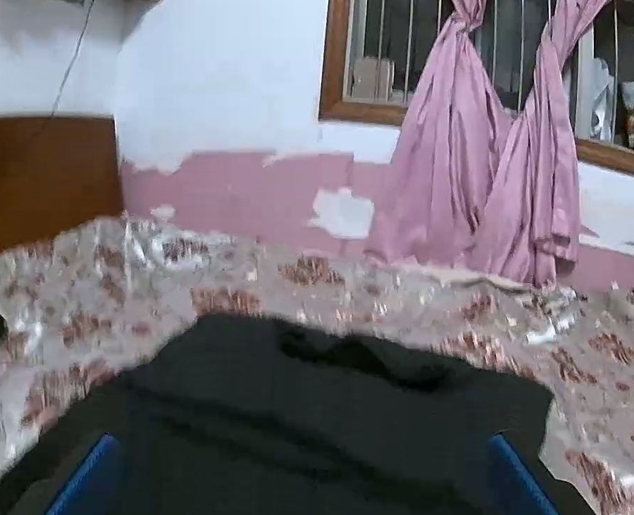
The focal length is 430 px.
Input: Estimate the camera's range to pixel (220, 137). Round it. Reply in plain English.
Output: Close to 1.6 m.
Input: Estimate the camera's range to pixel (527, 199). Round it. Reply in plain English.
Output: Close to 1.2 m.
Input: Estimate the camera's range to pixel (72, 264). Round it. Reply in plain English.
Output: Close to 1.2 m.
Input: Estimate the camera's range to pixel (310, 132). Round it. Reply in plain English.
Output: Close to 1.5 m.
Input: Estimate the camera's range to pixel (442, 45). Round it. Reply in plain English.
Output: Close to 1.3 m.
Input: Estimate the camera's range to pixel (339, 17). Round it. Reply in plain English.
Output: Close to 1.4 m.
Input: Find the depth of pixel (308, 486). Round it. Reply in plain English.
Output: Pixel (308, 486) sits about 0.4 m away.
